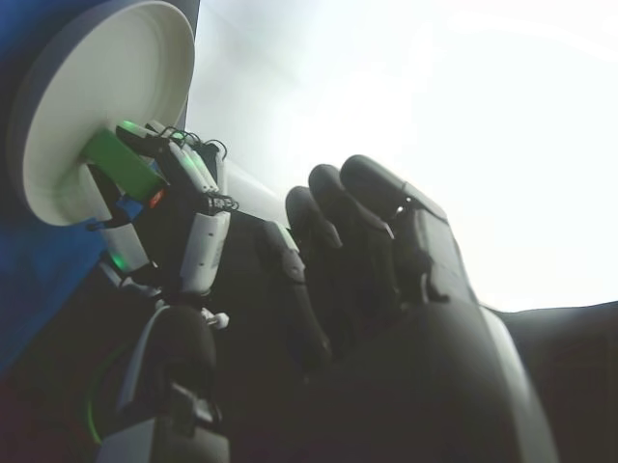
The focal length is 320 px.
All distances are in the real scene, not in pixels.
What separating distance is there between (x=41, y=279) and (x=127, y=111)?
0.195m

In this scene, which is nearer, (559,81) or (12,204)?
(12,204)

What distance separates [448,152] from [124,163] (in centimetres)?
38.0

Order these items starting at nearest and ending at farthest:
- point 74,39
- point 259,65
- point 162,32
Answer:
point 74,39
point 162,32
point 259,65

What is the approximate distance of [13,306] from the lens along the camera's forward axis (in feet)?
0.983

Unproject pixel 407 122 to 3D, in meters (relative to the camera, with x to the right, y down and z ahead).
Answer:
(0.100, -0.160, 0.410)

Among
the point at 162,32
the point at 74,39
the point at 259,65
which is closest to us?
the point at 74,39

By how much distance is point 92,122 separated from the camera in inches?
10.60

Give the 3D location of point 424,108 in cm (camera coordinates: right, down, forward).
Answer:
(11.5, -17.0, 39.1)

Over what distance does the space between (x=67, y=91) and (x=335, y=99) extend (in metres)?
0.274

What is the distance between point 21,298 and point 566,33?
0.596 meters

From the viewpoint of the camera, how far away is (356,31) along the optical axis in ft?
1.090

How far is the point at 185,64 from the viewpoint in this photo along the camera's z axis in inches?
12.23

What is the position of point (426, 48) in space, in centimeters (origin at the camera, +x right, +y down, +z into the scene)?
(10.2, -21.0, 33.7)

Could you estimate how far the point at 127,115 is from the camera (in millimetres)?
308

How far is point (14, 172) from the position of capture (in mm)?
190

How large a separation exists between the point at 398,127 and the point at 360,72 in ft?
0.286

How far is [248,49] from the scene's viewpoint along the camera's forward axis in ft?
1.199

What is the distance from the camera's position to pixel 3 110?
0.186m

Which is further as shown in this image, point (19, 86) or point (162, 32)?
point (162, 32)

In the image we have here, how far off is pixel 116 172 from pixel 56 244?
0.391 ft

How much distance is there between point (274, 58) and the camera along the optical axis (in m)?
0.371

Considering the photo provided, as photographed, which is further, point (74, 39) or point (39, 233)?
point (39, 233)
